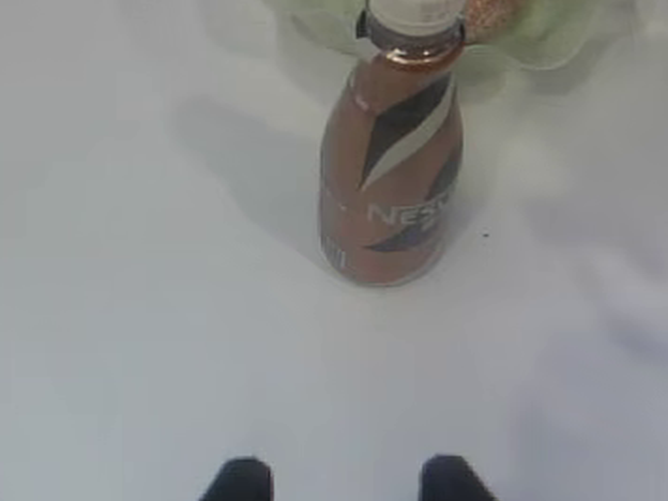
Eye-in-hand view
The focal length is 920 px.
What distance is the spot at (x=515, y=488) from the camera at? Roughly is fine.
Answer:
around 37 cm
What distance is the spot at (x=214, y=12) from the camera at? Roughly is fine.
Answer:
around 52 cm
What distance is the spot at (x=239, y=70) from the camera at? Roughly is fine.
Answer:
around 49 cm
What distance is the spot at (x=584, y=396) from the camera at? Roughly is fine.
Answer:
around 40 cm
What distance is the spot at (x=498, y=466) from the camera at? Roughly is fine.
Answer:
around 38 cm
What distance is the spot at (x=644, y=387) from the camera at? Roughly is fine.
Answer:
around 40 cm
